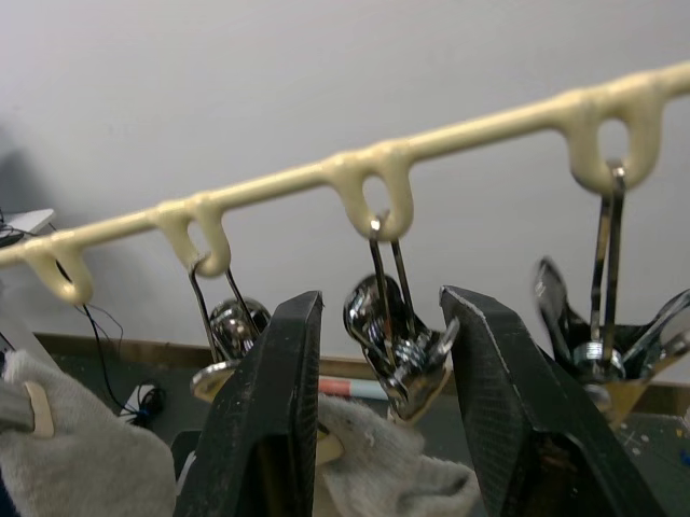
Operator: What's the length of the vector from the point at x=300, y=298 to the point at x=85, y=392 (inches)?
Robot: ~6.0 in
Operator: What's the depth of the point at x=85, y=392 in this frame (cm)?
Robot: ~19.1 cm
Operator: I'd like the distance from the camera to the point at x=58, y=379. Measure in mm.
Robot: ~182 mm
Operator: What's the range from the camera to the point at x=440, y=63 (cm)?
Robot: ~67.6 cm
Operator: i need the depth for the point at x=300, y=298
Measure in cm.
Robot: ~9.7 cm
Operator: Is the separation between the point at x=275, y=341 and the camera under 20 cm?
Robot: Yes
